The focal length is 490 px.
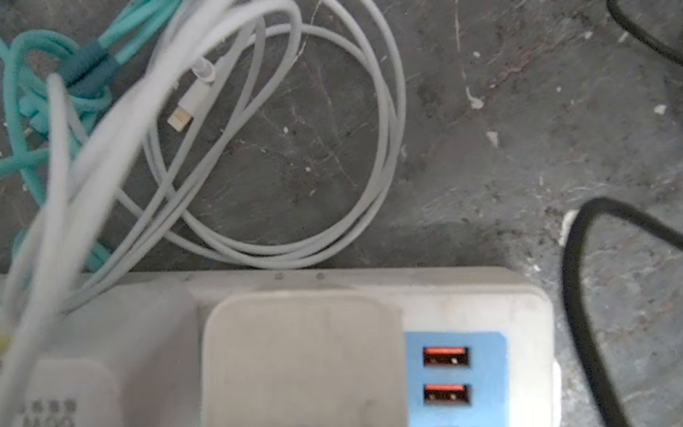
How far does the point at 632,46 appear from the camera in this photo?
165 mm

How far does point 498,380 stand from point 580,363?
48 mm

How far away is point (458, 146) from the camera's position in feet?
0.549

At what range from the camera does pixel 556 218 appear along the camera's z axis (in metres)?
0.169

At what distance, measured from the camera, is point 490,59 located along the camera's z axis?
165mm

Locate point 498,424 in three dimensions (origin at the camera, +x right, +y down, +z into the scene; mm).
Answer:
(44, 55, 143)

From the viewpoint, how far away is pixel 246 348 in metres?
0.073

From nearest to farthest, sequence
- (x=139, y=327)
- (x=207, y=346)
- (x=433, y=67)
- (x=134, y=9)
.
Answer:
1. (x=207, y=346)
2. (x=139, y=327)
3. (x=134, y=9)
4. (x=433, y=67)

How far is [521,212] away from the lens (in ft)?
0.555

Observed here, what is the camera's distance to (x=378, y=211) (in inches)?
6.63

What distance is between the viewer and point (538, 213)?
16.9 cm

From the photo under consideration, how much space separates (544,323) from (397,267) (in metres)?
0.049

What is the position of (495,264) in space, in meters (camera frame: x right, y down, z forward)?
(0.052, 0.016, 0.170)

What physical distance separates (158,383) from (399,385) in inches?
2.29

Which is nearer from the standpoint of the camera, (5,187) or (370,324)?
(370,324)

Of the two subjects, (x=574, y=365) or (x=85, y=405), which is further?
(x=574, y=365)

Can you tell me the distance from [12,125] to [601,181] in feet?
0.597

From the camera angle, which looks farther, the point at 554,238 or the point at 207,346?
the point at 554,238

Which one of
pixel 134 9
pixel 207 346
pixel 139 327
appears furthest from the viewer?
pixel 134 9

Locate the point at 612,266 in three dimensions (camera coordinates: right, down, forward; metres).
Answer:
(0.091, 0.016, 0.170)

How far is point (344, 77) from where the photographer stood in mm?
165

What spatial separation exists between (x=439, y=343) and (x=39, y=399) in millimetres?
98
